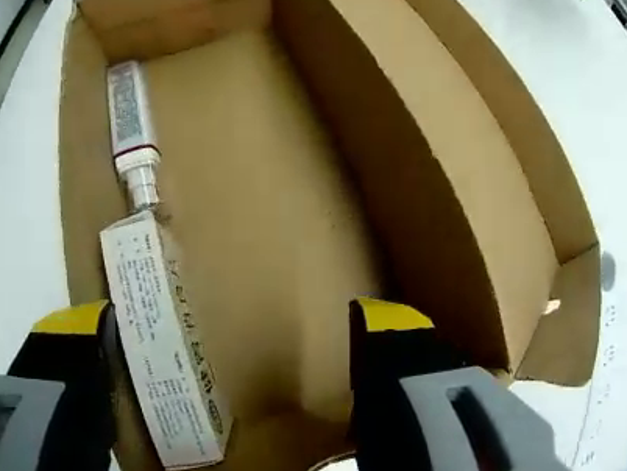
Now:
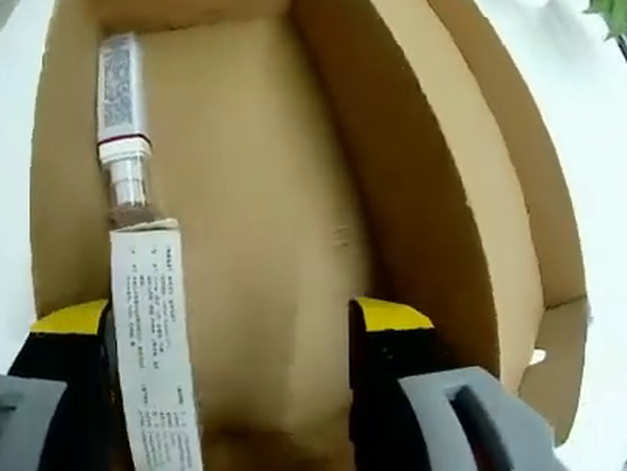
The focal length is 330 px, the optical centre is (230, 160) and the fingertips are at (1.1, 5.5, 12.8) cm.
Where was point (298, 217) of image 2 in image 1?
[298, 211]
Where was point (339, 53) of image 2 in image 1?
[316, 55]
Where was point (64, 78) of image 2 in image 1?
[79, 105]
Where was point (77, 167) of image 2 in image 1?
[98, 179]
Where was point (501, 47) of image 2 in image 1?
[475, 26]
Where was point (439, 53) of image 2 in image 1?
[411, 43]
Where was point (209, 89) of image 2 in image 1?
[207, 102]
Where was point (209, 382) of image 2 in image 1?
[223, 367]
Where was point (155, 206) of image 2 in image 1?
[168, 205]
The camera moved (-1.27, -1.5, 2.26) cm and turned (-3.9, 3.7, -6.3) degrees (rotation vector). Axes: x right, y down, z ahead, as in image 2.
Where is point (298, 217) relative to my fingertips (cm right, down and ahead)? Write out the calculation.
Same point in image 1: (298, 211)
Lens distortion: small
With the camera's turn undone = (298, 211) rotated by (3.9, -3.7, 6.3) degrees = (271, 194)
Parallax in x = 271 - 298 = -27 px
Pixels from centre = 271 - 230 = 41 px
Depth = (focal length * move right - pixels from centre * move ahead) / parallax = (330 * (-1.27) - 41 * 2.26) / (-27) = (-419.1 - 92.66) / (-27) = -511.76 / (-27) = 19.0 cm
Right of the camera = (x - centre x) * depth / focal length = (298 - 230) * 19.0 / 330 = 3.9 cm
Down from the camera = (y - centre y) * depth / focal length = (217 - 160) * 19.0 / 330 = 3.3 cm
Offset = (right, down, depth) - fingertips = (3.9, 3.3, 19.0) - (1.1, 5.5, 12.8) = (2.8, -2.2, 6.2) cm
If I closed now, would that point be between the fingertips? no
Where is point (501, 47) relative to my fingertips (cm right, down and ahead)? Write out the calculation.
Same point in image 1: (475, 26)
Lens distortion: too large to triangulate
Estimated depth ~ 18.0 cm
Right of the camera ~ 21.1 cm
Down from the camera ~ -8.8 cm
Offset = (right, down, depth) - fingertips = (21.1, -8.8, 18.0) - (1.1, 5.5, 12.8) = (20.0, -14.3, 5.2) cm
If I closed now, would that point be between the fingertips? no
